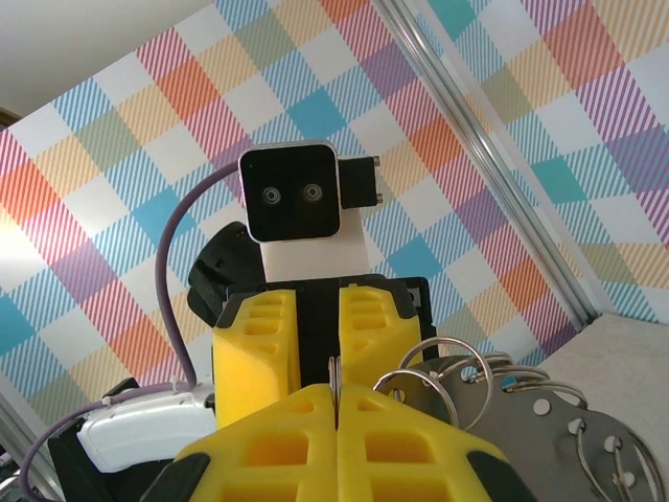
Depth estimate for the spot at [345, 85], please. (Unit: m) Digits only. 0.805
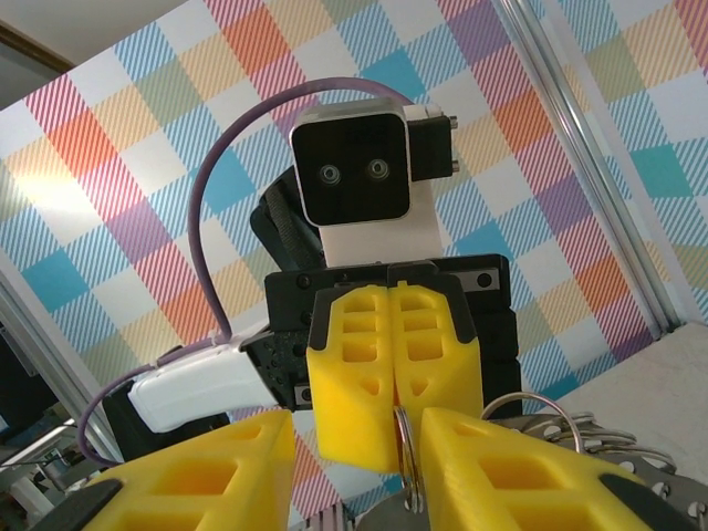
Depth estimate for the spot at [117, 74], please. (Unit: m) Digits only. 0.734
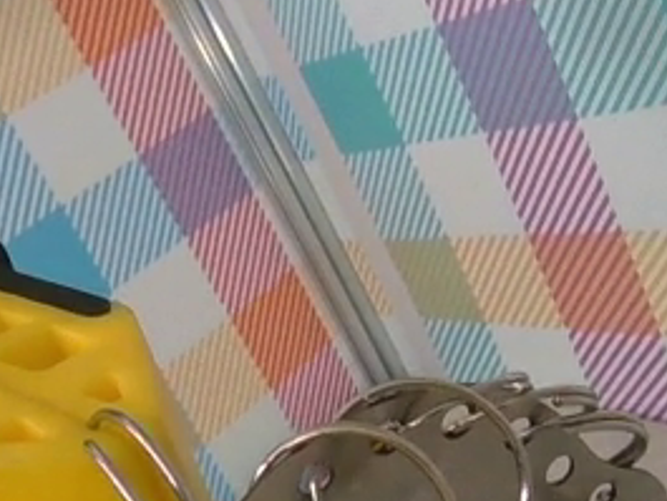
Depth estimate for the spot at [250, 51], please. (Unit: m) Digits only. 0.908
